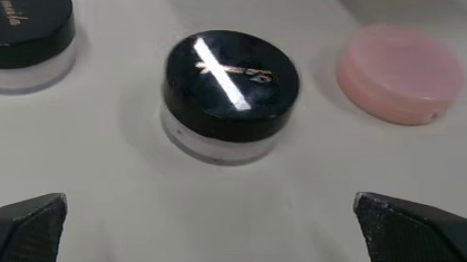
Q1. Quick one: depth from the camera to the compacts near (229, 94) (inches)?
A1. 6.3in

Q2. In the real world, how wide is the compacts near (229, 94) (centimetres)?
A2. 4.7cm

